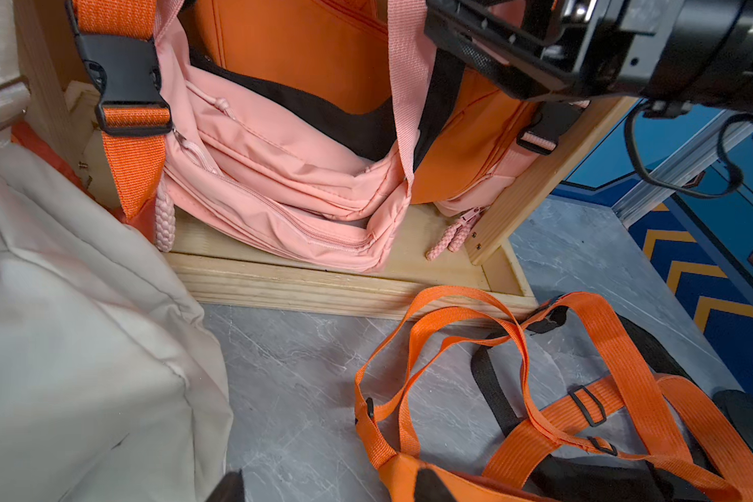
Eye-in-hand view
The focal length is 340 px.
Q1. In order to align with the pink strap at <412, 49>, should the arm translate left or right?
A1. Right.

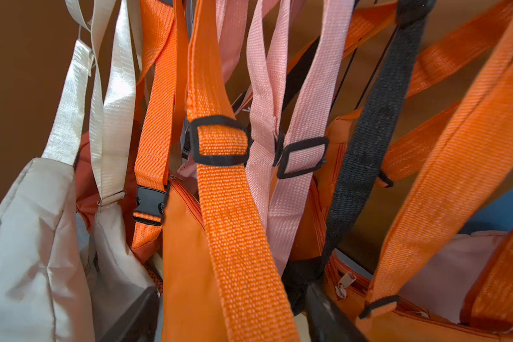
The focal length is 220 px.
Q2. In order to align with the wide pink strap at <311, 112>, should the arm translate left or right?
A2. Right.

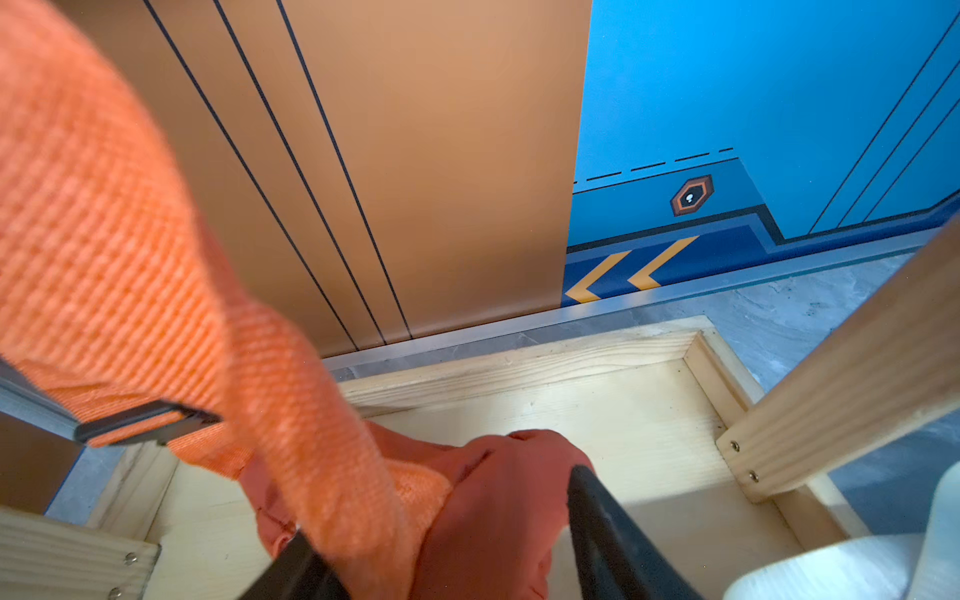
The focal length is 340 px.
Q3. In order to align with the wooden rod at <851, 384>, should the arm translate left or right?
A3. Right.

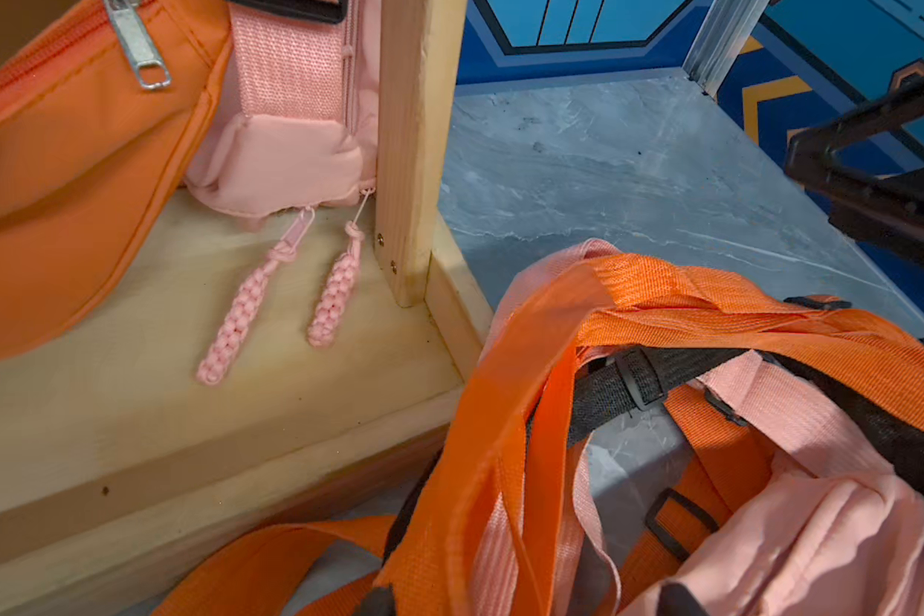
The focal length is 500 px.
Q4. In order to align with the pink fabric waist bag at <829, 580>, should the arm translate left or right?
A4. Right.

